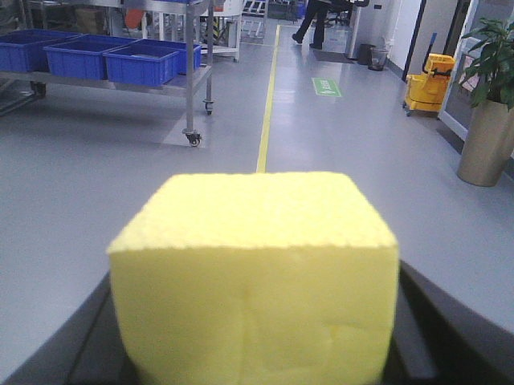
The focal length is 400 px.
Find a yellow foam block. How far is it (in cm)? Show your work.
Location: (254, 241)
Edges: (110, 278), (397, 278)
Size in pixels = 397 - 110 = 287 px
Actual size ~ 5.6 cm
Distance = focal length * actual size / size in pixels = 400 * 5.6 / 287 = 7.8 cm
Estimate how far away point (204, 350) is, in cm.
8.0
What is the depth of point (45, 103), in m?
3.189
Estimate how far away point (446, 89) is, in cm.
310.9
